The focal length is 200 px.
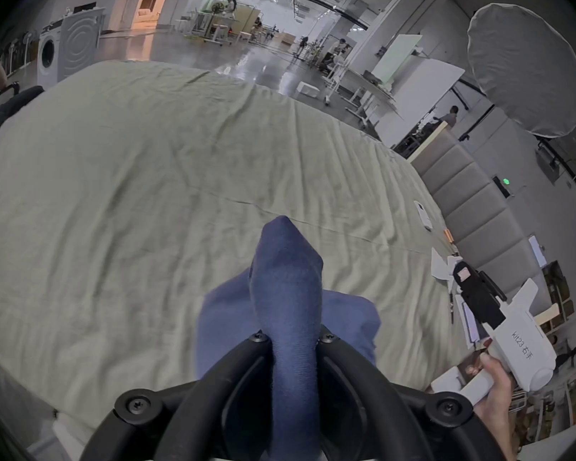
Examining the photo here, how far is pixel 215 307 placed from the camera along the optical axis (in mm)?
237

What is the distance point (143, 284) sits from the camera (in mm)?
211

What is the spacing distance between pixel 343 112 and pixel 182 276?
3664mm

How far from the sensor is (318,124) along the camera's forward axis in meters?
0.754

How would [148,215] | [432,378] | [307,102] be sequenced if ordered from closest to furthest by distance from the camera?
[148,215] < [432,378] < [307,102]

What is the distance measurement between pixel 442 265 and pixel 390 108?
3.316 metres

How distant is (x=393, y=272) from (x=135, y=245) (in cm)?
52.2

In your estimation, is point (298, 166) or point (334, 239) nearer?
point (334, 239)

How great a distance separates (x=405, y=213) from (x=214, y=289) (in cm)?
67.8

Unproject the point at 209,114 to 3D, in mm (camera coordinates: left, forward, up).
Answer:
(219, 478, 320)

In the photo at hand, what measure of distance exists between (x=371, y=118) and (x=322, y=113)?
124.97 inches

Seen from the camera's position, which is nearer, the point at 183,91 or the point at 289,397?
the point at 289,397

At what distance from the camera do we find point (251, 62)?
3.050m

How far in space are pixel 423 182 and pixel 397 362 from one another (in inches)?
42.33

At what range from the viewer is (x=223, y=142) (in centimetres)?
43.0

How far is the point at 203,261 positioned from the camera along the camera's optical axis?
0.268m

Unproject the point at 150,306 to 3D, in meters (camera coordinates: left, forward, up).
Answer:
(0.171, 0.203, -0.091)

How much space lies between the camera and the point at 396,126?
252.8 cm

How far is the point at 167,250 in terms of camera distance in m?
0.251

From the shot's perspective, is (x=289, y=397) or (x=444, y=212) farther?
(x=444, y=212)

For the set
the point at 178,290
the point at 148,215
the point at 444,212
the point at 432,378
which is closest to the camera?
the point at 178,290

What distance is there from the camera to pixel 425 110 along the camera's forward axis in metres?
1.988

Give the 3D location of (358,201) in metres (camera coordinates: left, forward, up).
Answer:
(-0.195, 0.540, 0.080)
